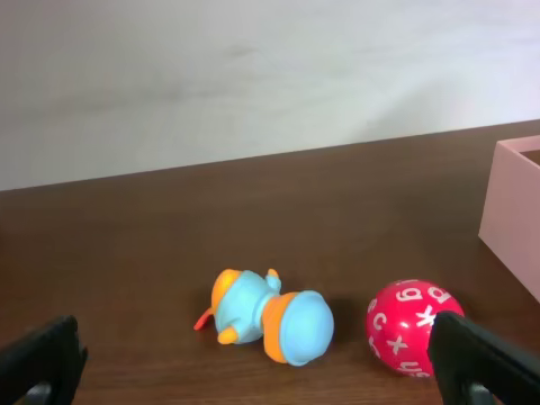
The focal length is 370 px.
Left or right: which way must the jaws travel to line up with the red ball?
Right
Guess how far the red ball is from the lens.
About 0.23 metres
